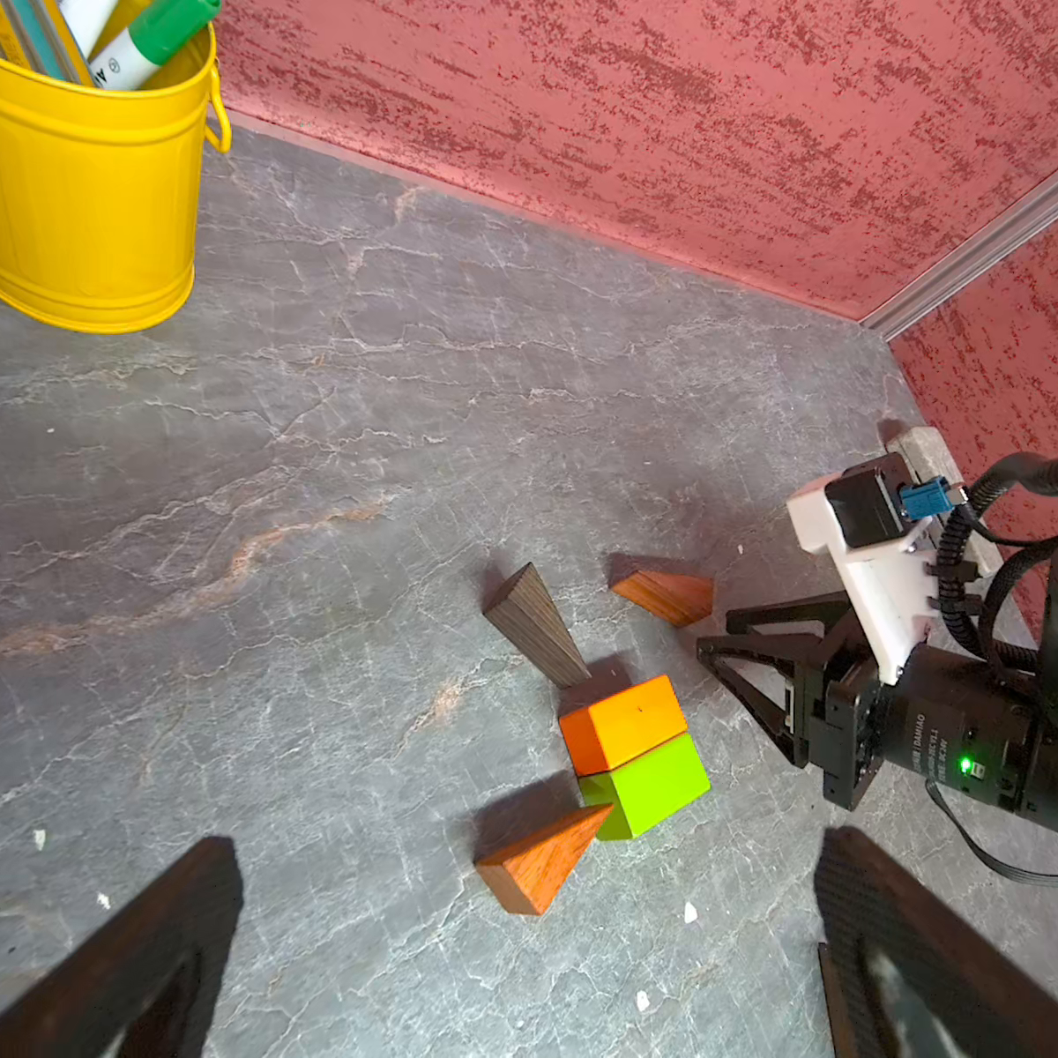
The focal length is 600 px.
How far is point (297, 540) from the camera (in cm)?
28.7
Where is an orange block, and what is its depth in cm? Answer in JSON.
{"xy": [609, 733], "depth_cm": 29.8}
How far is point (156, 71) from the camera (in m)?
0.238
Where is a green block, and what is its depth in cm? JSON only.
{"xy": [656, 784], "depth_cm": 30.1}
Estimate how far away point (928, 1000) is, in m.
0.070
